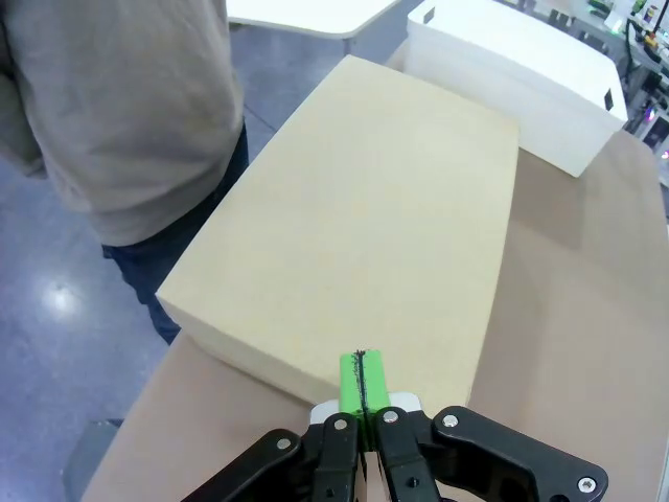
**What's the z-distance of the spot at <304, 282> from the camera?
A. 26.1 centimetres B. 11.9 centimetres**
A

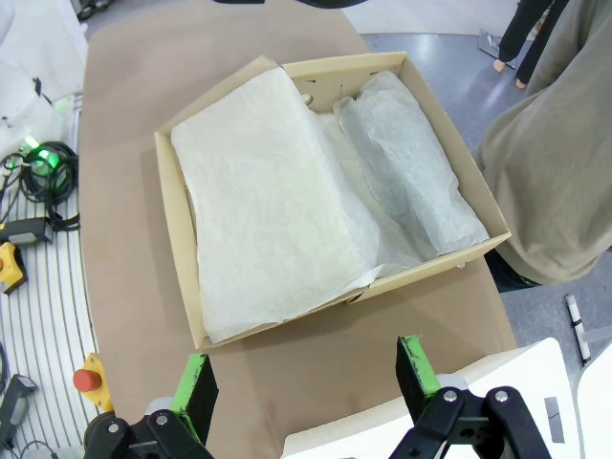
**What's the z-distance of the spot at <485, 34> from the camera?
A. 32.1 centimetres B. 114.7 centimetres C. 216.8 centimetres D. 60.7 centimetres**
C

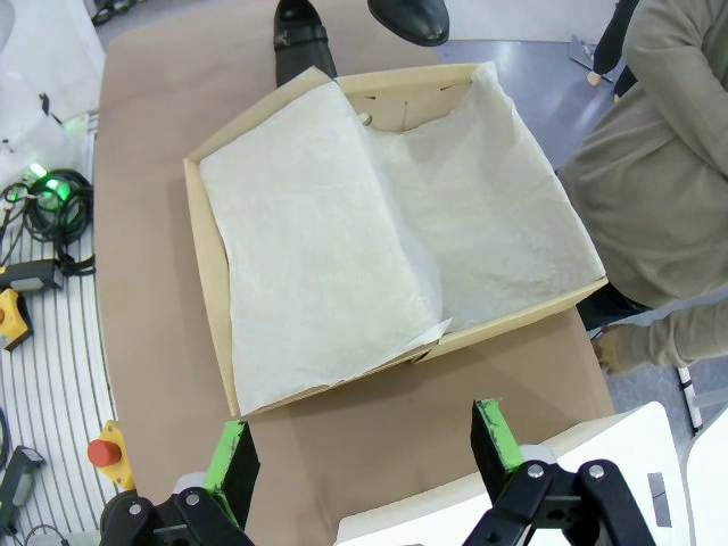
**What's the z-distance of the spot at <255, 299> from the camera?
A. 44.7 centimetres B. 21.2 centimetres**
A

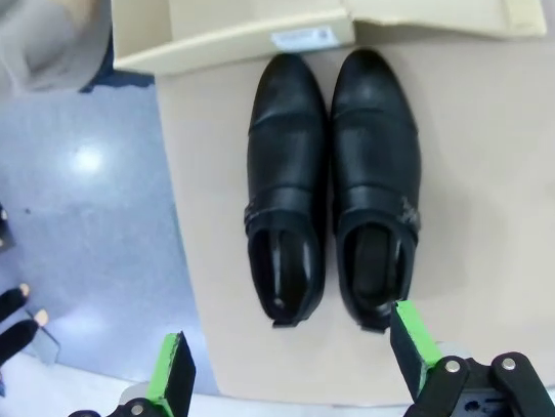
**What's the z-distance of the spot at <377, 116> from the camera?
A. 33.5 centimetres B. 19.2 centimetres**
A

